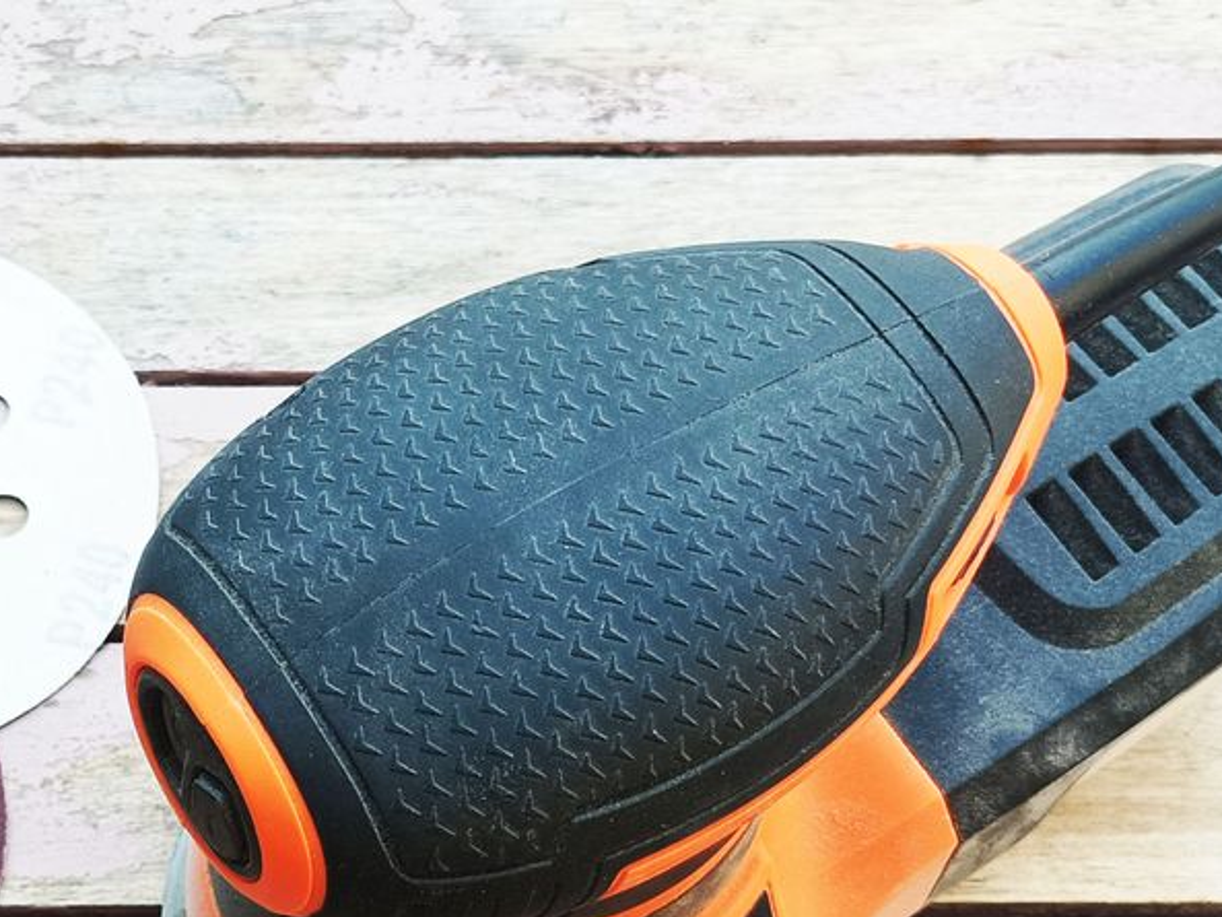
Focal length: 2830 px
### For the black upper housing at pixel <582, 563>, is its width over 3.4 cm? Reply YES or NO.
YES.

